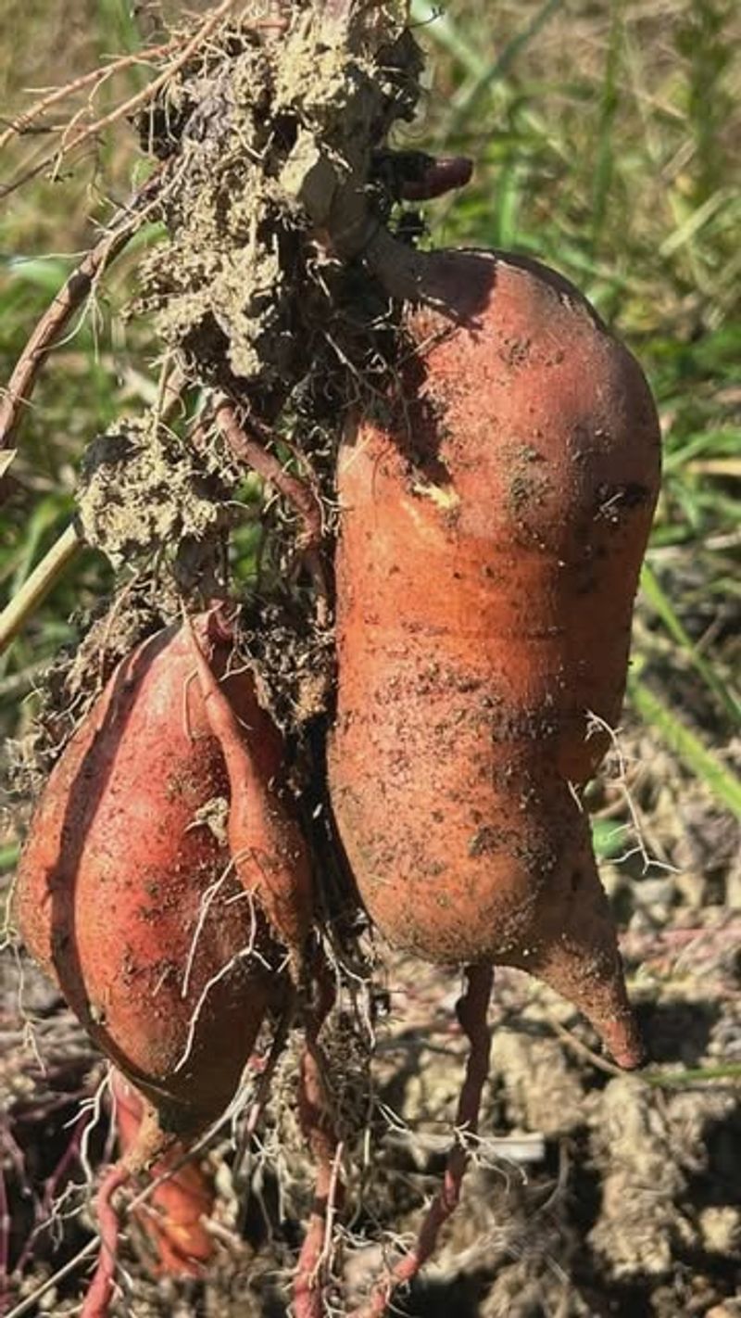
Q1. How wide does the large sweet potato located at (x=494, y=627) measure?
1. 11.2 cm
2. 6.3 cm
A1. 2

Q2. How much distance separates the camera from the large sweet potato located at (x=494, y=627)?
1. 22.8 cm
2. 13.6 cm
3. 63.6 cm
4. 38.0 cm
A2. 3

